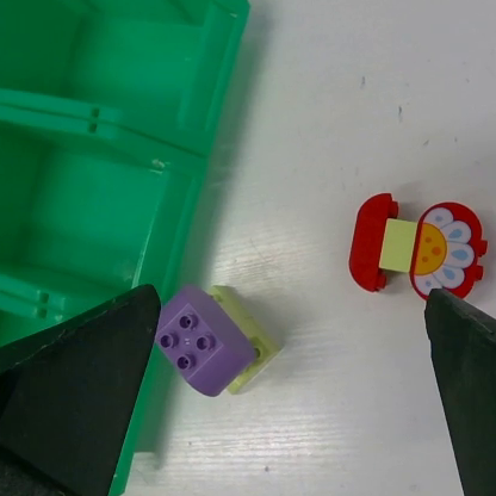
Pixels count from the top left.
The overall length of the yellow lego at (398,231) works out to 3.1 cm.
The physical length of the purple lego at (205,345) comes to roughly 6.0 cm.
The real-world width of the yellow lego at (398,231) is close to 1.9 cm.
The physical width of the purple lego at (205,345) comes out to 4.1 cm.
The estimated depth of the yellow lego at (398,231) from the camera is 29.7 cm.
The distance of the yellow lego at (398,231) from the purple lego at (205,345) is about 13.6 cm.
